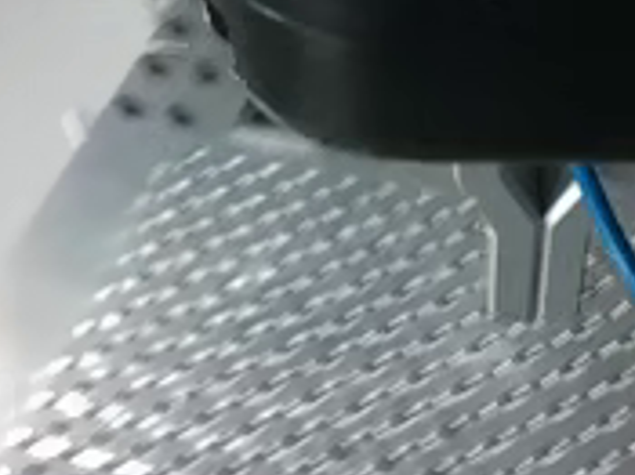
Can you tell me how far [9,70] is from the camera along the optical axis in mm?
1472

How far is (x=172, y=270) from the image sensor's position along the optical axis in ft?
1.69

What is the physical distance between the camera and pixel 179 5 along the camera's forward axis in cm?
62.5

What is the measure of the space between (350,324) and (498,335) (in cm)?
6.5

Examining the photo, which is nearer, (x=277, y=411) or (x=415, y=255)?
(x=277, y=411)

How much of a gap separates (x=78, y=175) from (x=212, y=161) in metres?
0.07

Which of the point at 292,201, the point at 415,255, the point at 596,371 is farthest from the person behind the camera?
the point at 292,201

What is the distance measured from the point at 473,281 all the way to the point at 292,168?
0.371ft

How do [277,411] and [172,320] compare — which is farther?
[172,320]

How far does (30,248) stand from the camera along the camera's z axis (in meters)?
0.54

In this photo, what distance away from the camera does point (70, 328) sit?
50.7 cm

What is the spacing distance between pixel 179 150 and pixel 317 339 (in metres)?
0.14

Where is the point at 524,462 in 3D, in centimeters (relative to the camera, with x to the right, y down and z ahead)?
(7.9, 8.7, 41.7)

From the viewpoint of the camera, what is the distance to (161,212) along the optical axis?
0.54 meters

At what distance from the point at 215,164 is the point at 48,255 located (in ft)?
0.29

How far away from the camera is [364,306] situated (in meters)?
0.48

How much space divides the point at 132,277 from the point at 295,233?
7.7 centimetres

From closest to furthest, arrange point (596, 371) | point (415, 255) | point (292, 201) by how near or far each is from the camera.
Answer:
point (596, 371)
point (415, 255)
point (292, 201)

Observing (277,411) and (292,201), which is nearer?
(277,411)

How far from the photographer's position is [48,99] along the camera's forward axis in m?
1.42

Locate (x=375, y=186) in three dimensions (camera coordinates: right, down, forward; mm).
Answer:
(27, -24, 516)

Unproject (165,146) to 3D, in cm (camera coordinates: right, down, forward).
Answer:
(-7.5, -4.5, 56.2)

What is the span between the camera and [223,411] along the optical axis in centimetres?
46.3
